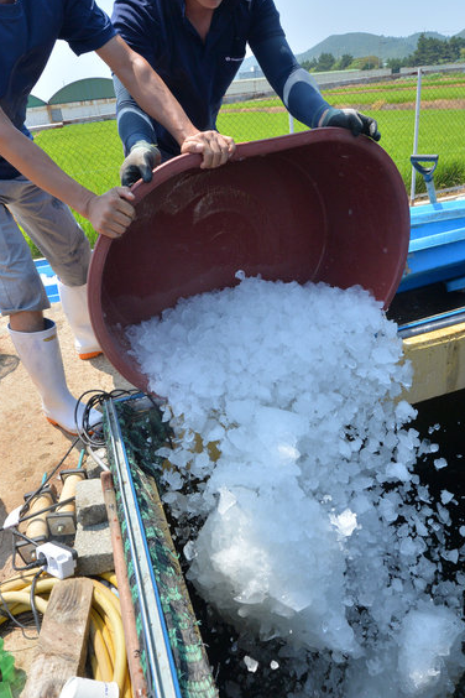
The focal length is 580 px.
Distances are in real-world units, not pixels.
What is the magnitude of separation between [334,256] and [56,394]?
1.30 metres

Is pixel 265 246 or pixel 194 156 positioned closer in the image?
pixel 194 156

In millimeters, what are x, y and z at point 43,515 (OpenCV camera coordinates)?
(-670, 594, 2046)

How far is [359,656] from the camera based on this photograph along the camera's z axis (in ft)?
6.59

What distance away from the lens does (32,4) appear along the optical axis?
6.49 ft

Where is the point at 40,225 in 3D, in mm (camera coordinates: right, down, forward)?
(-781, -496, 2422)

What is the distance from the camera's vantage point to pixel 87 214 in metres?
1.64

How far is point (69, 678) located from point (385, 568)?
1.16 meters

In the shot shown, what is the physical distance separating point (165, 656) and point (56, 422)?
1708mm

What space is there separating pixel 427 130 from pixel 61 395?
44.9 ft

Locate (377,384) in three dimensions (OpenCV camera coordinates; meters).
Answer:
(0.49, 0.12, 1.94)

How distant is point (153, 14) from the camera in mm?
2142

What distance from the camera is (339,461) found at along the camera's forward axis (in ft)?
6.11

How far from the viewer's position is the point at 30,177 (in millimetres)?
1785

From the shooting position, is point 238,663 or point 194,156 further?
point 238,663

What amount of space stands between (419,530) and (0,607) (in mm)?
1448

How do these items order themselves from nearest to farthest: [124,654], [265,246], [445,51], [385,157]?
[124,654], [385,157], [265,246], [445,51]

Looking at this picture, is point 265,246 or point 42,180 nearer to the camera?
point 42,180

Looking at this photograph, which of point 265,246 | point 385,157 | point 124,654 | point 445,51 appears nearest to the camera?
point 124,654

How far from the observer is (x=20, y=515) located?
210 cm

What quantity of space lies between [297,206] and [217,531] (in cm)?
126

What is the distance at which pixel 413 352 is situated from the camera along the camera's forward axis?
2469 millimetres

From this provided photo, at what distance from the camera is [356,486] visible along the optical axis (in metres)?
1.88
